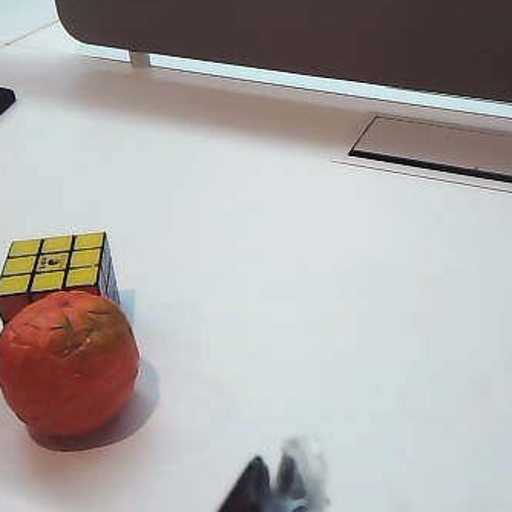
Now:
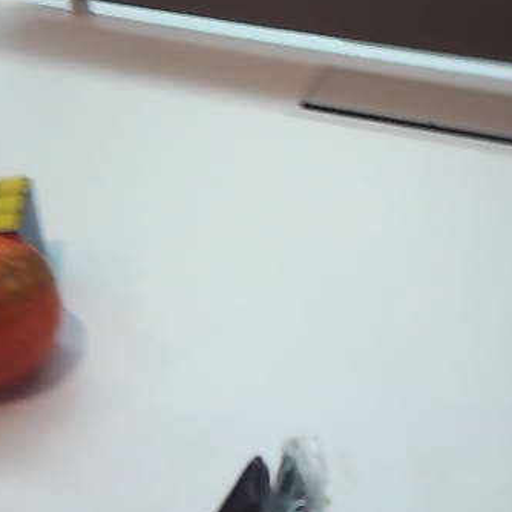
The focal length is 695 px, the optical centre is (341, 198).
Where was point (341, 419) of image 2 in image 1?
[397, 466]
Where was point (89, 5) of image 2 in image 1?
[149, 58]
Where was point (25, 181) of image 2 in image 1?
[101, 236]
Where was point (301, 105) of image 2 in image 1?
[348, 153]
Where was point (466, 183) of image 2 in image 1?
[511, 230]
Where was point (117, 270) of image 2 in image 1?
[184, 319]
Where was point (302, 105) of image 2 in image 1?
[350, 153]
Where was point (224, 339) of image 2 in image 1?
[285, 386]
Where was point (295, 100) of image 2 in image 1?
[342, 148]
